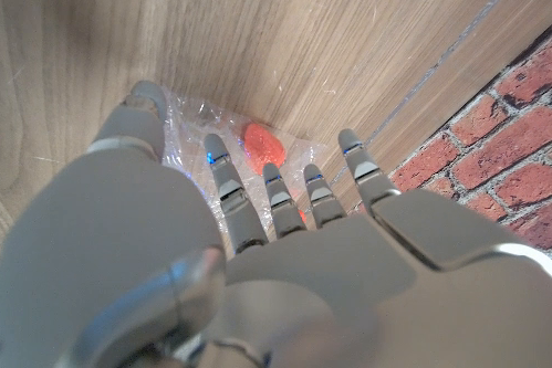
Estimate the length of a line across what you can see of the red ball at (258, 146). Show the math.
True span ≈ 3.6 cm
Edges: (245, 152), (279, 139)
Span in pixels = √((279 - 245)² + (152 - 139)²) = 36 px
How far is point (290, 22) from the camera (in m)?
0.175
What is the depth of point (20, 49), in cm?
11.7
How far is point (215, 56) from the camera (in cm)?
16.8
